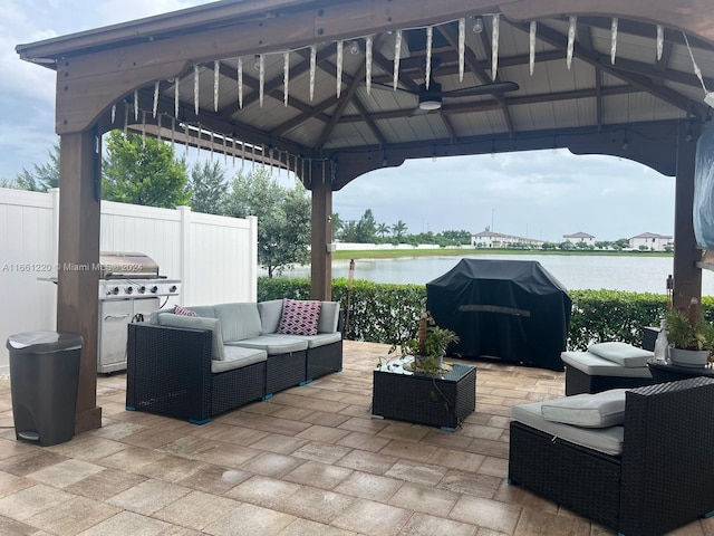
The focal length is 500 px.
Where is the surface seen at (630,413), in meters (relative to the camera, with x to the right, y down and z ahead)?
(1.24, 0.66, 2.27)

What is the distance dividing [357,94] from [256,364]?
343 cm

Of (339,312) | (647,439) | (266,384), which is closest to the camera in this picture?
(647,439)

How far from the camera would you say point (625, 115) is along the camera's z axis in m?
5.48

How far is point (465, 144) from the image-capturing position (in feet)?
21.3

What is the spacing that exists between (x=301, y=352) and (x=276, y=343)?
34 cm

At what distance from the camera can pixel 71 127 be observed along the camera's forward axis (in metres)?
3.74

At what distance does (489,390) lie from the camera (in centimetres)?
507

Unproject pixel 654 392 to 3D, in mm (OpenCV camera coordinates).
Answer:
(1361, 569, 2289)

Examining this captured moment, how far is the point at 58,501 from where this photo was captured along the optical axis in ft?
8.48

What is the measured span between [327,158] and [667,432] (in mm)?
5880

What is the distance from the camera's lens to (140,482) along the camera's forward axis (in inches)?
111

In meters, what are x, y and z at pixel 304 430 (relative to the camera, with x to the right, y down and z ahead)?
(-0.40, 1.23, 3.79)

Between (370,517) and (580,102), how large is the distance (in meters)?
4.79

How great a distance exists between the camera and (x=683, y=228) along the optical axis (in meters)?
5.29

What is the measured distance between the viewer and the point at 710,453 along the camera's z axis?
2.50m

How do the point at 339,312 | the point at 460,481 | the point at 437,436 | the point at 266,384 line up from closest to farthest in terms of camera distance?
the point at 460,481, the point at 437,436, the point at 266,384, the point at 339,312

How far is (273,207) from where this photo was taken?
1436 centimetres

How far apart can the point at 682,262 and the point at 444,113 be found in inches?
119

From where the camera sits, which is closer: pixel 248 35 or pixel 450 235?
pixel 248 35

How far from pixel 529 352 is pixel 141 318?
4.58 meters

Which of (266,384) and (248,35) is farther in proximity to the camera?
(266,384)
